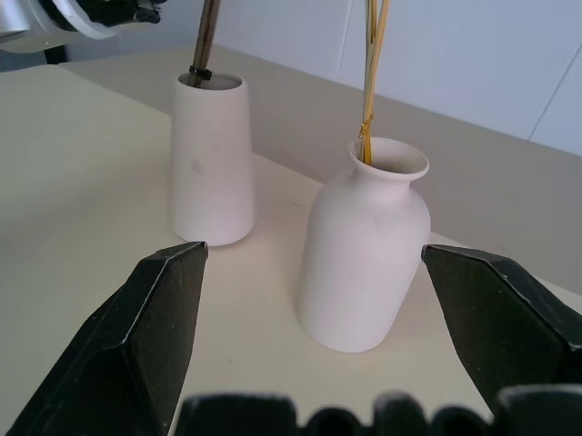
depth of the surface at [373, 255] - 211mm
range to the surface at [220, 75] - 291mm
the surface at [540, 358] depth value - 62mm
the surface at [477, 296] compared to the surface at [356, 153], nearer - the surface at [477, 296]
